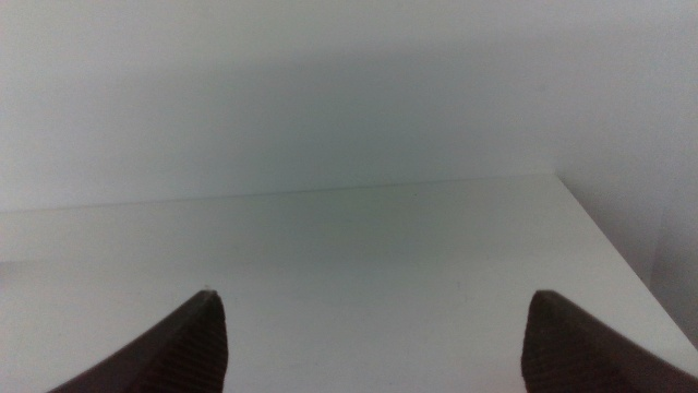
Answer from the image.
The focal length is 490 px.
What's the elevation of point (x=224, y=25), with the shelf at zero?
It's 20.3 cm up.

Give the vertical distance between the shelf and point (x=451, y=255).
Its height is 0.0 cm.

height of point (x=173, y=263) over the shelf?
Its height is 0.0 cm.

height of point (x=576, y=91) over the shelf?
It's 10.3 cm up.

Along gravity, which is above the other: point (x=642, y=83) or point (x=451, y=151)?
It's point (x=642, y=83).

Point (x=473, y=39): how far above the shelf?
Its height is 17.0 cm.

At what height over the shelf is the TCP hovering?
The tips are 19.0 cm up.

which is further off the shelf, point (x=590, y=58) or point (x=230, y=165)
Point (x=590, y=58) is higher.

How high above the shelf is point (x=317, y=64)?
Its height is 15.4 cm.

